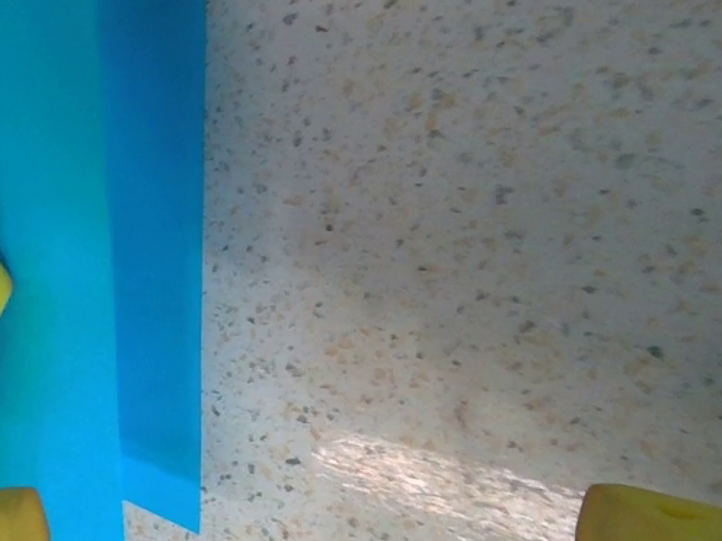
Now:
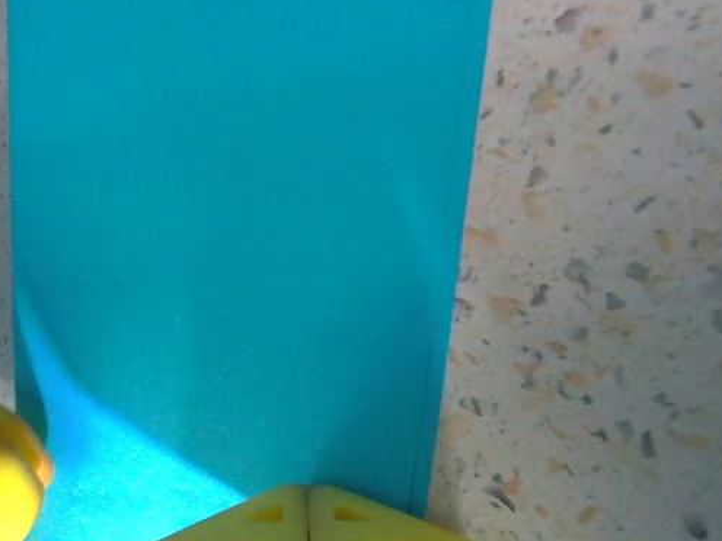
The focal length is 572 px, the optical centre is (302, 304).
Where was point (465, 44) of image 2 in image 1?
[169, 39]
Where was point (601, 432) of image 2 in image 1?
[216, 168]
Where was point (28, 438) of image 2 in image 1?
moved
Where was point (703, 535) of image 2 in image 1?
[242, 192]
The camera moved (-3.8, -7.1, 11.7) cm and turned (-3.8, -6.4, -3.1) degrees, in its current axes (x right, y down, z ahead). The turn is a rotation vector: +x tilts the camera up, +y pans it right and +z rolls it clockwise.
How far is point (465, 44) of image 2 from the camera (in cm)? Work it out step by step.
Match in image 1: (169, 39)
Lens distortion: small
Corrected for the turn = (169, 39) rotated by (3.8, 6.4, 3.1) degrees = (247, -8)
Shift in x = 247 - 465 = -218 px
Pixels from centre = 247 - 302 = -55 px
Depth = (focal length * move right - pixels from centre * move ahead) / shift = (572 * (-3.8) - (-55) * 11.7) / (-218) = (-2173.6 - (-643.5)) / (-218) = -1530.1 / (-218) = 7.0 cm
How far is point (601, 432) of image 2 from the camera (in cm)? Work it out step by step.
Match in image 1: (216, 168)
Lens distortion: small
Corrected for the turn = (216, 168) rotated by (3.8, 6.4, 3.1) degrees = (288, 126)
Shift in x = 288 - 601 = -313 px
Pixels from centre = 288 - 302 = -14 px
Depth = (focal length * move right - pixels from centre * move ahead) / shift = (572 * (-3.8) - (-14) * 11.7) / (-313) = (-2173.6 - (-163.8)) / (-313) = -2009.8 / (-313) = 6.4 cm
